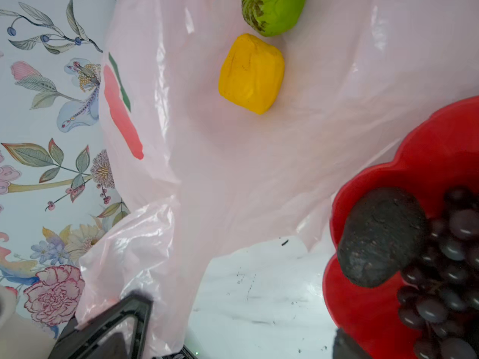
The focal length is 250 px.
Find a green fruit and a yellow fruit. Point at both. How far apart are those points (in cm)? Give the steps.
Green fruit: pixel (273, 6), depth ≈ 24.6 cm
Yellow fruit: pixel (253, 69), depth ≈ 27.8 cm
Gap in the image plane ≈ 4.5 cm
Depth gap = 27.8 − 24.6 = 3.2 cm
Distance = √(gap in the image plane² + depth gap²) = √(4.5² + 3.2²) = 5.5 cm
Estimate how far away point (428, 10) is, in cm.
21.1
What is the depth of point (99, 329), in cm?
17.9
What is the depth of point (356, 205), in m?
0.212
